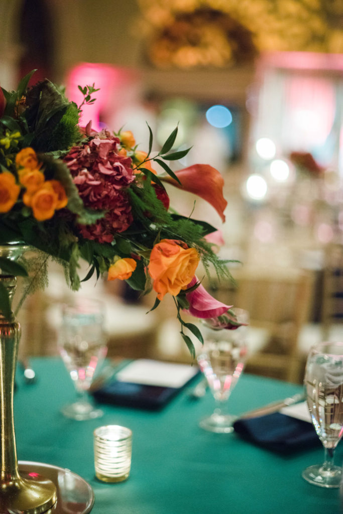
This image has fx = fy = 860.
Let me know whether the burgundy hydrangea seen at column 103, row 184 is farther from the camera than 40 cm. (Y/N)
Y

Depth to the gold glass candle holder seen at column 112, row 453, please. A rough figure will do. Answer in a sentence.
The distance between the lens and the gold glass candle holder seen at column 112, row 453 is 108 cm.

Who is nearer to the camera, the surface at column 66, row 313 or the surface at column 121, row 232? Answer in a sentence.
In the depth comparison of the surface at column 66, row 313 and the surface at column 121, row 232, the closer one is the surface at column 121, row 232.

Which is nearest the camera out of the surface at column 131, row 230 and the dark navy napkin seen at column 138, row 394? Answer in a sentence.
Out of the surface at column 131, row 230 and the dark navy napkin seen at column 138, row 394, closest to the camera is the surface at column 131, row 230.

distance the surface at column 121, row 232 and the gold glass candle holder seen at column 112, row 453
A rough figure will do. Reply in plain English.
Straight-line distance, the surface at column 121, row 232 to the gold glass candle holder seen at column 112, row 453: 29 cm.

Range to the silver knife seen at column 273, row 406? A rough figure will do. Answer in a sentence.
The camera is separated from the silver knife seen at column 273, row 406 by 129 cm.

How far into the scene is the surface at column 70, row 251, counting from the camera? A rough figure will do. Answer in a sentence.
In camera coordinates, the surface at column 70, row 251 has a depth of 94 cm.

